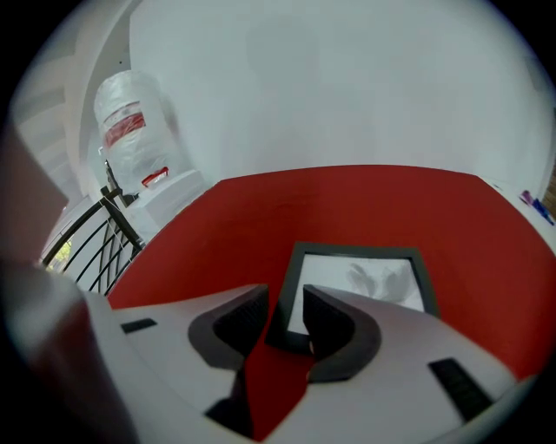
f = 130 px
Question: How long would a straight line from the spot at pixel column 340, row 210 to the spot at pixel column 280, row 270 be?
A) 150 millimetres
B) 28 millimetres
C) 49 millimetres
D) 86 millimetres
Answer: A)

Question: Find the distance between the spot at pixel column 340, row 246 and the spot at pixel column 324, row 145.
A) 669 millimetres
B) 211 millimetres
C) 1192 millimetres
D) 376 millimetres
Answer: D)

Question: Is the camera closer to the spot at pixel column 324, row 145 than to the spot at pixel column 340, row 210?
A) No
B) Yes
Answer: A)

